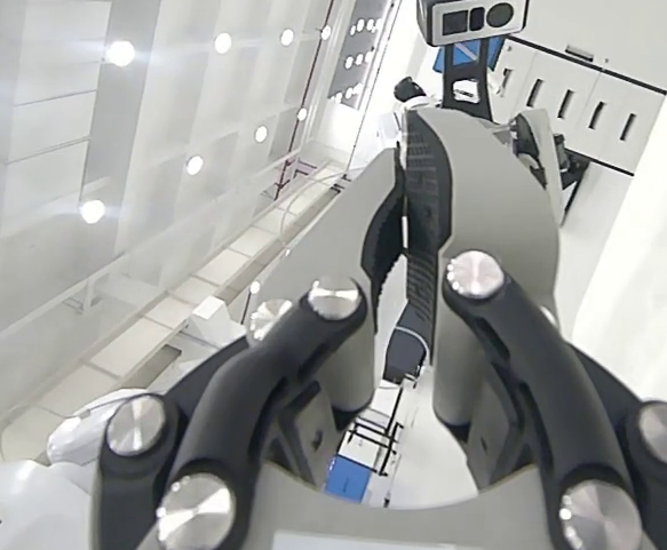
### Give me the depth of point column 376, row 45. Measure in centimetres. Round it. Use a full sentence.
The depth of point column 376, row 45 is 606 centimetres.

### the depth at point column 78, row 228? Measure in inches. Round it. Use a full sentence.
The distance from the camera to point column 78, row 228 is 182 inches.

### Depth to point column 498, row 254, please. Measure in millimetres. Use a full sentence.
The depth of point column 498, row 254 is 93 millimetres.

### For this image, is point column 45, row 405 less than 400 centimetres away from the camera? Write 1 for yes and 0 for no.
0

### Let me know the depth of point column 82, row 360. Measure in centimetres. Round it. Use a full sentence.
In camera coordinates, point column 82, row 360 has a depth of 544 centimetres.

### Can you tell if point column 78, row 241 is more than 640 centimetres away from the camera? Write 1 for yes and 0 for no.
0

